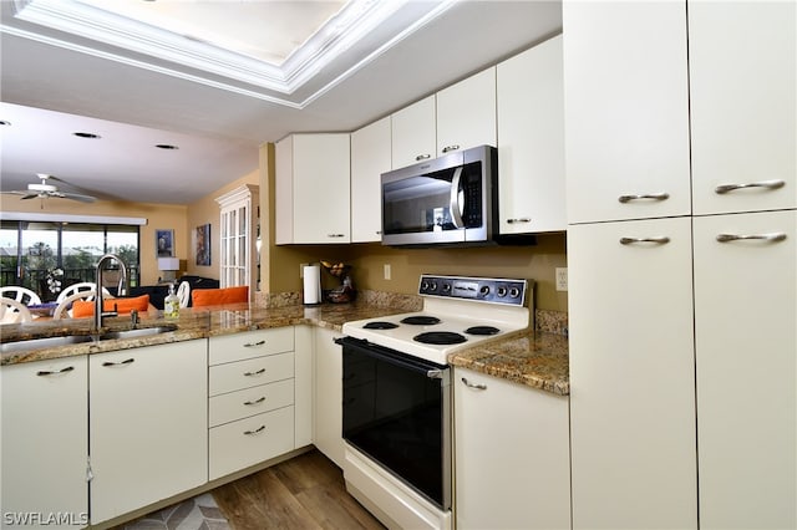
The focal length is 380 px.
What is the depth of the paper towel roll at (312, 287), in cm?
289.8
